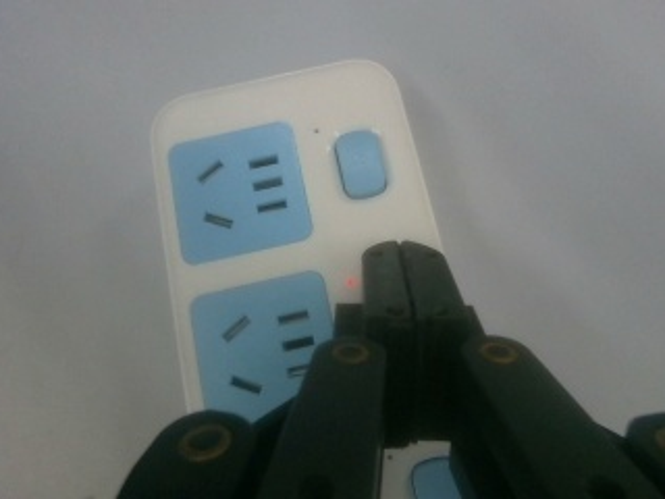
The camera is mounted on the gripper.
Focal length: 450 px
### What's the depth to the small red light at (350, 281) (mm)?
approximately 112 millimeters

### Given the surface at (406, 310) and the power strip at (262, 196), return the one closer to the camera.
the surface at (406, 310)

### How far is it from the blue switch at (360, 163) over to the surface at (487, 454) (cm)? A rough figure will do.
approximately 8 centimeters

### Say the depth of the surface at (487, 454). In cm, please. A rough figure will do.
approximately 6 centimeters

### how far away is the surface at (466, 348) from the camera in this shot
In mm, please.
approximately 71 millimeters

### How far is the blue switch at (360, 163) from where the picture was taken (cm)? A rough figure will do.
approximately 12 centimeters

